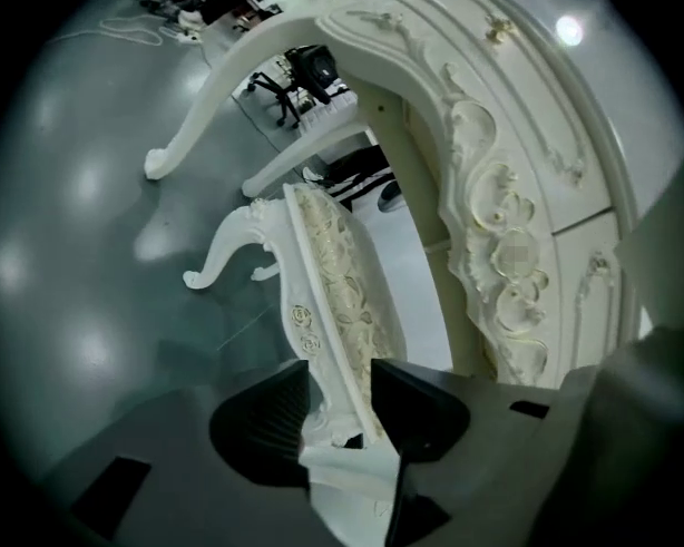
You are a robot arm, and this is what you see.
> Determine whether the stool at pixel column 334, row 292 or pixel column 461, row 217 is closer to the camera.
pixel column 461, row 217
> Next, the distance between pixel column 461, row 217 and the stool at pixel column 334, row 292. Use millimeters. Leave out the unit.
126
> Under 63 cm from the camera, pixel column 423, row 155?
yes
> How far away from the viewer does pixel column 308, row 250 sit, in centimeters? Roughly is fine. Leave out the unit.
16
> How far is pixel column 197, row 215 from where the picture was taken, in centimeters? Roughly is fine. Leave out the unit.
41
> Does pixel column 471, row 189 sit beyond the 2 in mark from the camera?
yes
